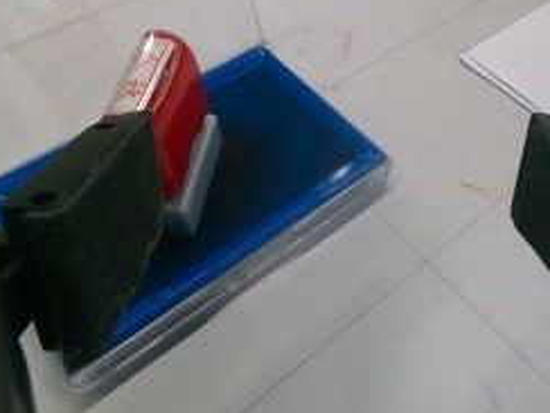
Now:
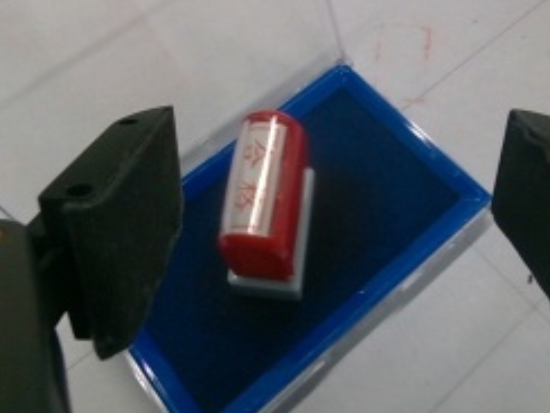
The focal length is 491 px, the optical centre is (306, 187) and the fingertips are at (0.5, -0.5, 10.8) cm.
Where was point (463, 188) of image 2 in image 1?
[361, 147]
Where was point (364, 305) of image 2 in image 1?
[254, 240]
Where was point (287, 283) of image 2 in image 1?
[174, 204]
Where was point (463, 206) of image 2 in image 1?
[359, 163]
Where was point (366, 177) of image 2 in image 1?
[273, 137]
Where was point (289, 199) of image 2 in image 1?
[181, 119]
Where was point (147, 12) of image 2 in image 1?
[97, 9]
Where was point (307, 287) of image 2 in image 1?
[202, 224]
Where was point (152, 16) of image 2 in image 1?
[101, 13]
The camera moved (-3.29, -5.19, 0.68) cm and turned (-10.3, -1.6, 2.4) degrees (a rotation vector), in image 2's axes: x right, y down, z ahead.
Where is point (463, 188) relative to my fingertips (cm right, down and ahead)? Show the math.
Match in image 1: (361, 147)
Lens distortion: small
Without the rotation = (361, 147) rotated by (10.3, 1.6, -2.4) degrees = (373, 53)
Shift in y = 53 − 188 = -135 px
Pixels from centre = 53 − 187 = -134 px
Depth = (focal length × move down − pixels from centre × move ahead) / shift = (491 × (-5.19) − (-134) × 0.68) / (-135) = (-2548.29 − (-91.12)) / (-135) = -2457.17 / (-135) = 18.2 cm
Right of the camera = (x − centre x) × depth / focal length = (463 − 306) × 18.2 / 491 = 5.8 cm
Down from the camera = (y − centre y) × depth / focal length = (188 − 187) × 18.2 / 491 = 0.0 cm
Offset = (right, down, depth) − fingertips = (5.8, 0.0, 18.2) − (0.5, -0.5, 10.8) = (5.3, 0.5, 7.4) cm
Would closing now pinch that exact spot? no
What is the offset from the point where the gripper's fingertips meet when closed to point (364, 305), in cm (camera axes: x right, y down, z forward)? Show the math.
Match in image 1: (254, 240)
Lens distortion: small
Without the rotation = (254, 240) rotated by (10.3, 1.6, -2.4) degrees = (268, 153)
Shift in y = 153 − 305 = -152 px
Pixels from centre = 153 − 187 = -34 px
Depth = (focal length × move down − pixels from centre × move ahead) / shift = (491 × (-5.19) − (-34) × 0.68) / (-152) = (-2548.29 − (-23.12)) / (-152) = -2525.17 / (-152) = 16.6 cm
Right of the camera = (x − centre x) × depth / focal length = (364 − 306) × 16.6 / 491 = 2.0 cm
Down from the camera = (y − centre y) × depth / focal length = (305 − 187) × 16.6 / 491 = 4.0 cm
Offset = (right, down, depth) − fingertips = (2.0, 4.0, 16.6) − (0.5, -0.5, 10.8) = (1.5, 4.5, 5.8) cm
Would closing now pinch that exact spot? no
